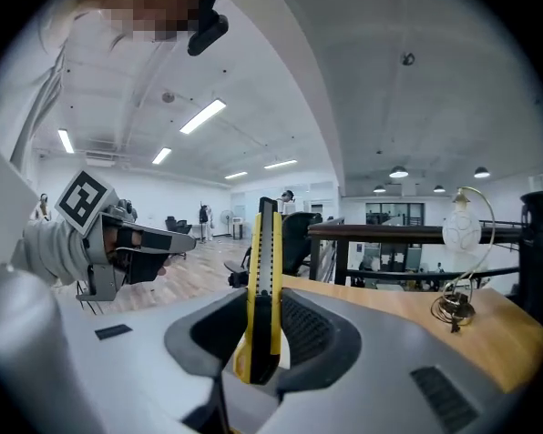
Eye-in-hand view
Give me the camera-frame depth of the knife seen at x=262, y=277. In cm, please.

I'd estimate 9.9 cm.

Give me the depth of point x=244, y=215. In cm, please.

I'd estimate 561.7 cm.

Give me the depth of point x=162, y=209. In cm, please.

I'd estimate 405.8 cm.

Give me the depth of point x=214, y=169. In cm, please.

I'd estimate 560.1 cm.

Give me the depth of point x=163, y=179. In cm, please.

I'd estimate 414.1 cm.

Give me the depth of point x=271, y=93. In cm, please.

I'd estimate 228.5 cm.

